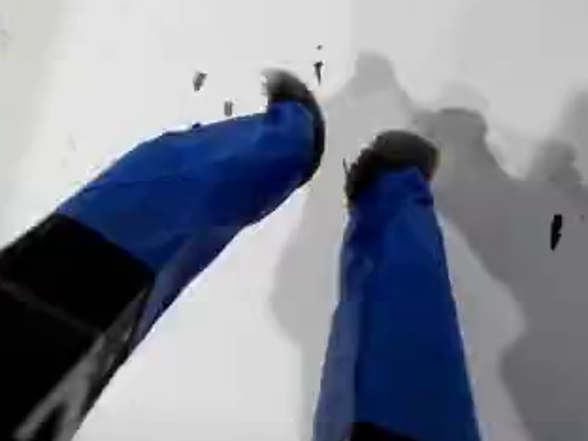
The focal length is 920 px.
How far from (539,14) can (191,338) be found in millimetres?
113

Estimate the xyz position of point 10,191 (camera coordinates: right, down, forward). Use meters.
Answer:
(-0.071, -0.007, 0.237)

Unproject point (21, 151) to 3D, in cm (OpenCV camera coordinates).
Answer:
(-6.7, -1.7, 23.3)

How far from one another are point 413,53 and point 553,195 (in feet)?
0.125

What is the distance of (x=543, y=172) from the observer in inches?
6.72

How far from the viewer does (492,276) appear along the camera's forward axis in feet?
0.594

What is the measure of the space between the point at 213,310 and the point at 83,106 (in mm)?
56

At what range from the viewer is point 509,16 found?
0.167m

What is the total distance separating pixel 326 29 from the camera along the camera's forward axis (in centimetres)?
18.5

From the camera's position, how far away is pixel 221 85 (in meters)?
0.199

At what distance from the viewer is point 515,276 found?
0.179m

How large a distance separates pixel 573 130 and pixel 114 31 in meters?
0.104

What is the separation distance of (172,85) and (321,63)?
0.036 m

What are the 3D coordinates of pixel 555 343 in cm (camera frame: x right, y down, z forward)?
(5.1, 2.4, 17.8)

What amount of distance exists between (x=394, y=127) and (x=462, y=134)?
1.4 cm

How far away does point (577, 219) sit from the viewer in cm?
17.0

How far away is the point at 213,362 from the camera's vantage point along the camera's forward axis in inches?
8.73

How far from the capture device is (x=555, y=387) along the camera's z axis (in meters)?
0.180

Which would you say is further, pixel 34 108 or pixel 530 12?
pixel 34 108
